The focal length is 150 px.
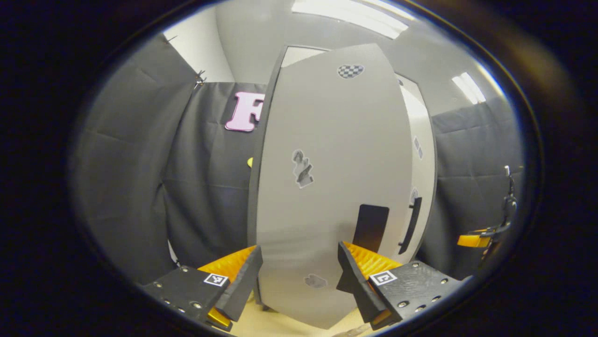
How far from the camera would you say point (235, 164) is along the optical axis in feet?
2.830

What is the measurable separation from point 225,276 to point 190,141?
101.3 cm

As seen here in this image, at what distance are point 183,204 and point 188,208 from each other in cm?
5.1

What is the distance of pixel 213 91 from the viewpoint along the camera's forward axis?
86.6 centimetres

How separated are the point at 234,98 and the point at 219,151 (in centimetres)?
48.1

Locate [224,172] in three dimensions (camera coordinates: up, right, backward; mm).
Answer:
(-3, -449, -837)

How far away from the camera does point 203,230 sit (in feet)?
2.423

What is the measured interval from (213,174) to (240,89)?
29.53 inches

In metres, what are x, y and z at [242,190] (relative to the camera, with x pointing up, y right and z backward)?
(-0.131, -0.338, -0.851)

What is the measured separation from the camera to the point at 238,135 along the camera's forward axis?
89.2 centimetres

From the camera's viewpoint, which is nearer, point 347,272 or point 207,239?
point 347,272

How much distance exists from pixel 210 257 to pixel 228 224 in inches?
13.58

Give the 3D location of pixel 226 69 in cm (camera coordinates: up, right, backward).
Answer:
(193.4, -119.4, -171.8)

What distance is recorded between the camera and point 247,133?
0.910m

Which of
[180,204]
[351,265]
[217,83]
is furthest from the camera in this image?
[217,83]

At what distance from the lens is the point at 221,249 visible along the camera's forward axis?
2.489ft

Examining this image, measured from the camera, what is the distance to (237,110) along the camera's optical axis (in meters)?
0.906

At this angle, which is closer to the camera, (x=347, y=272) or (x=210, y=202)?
(x=347, y=272)

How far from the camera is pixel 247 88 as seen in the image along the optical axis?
3.107ft

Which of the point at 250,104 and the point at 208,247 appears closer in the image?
the point at 208,247

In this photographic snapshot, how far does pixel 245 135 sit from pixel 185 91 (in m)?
0.681

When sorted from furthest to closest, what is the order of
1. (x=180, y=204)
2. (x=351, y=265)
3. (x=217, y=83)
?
(x=217, y=83)
(x=180, y=204)
(x=351, y=265)

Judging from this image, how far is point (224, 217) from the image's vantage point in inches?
31.28
